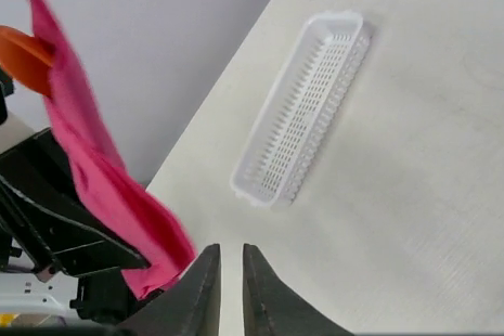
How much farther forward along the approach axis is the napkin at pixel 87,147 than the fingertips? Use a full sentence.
For the fingertips to be even with the napkin at pixel 87,147, the arm must advance 8.5 cm.

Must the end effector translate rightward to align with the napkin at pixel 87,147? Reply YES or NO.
NO

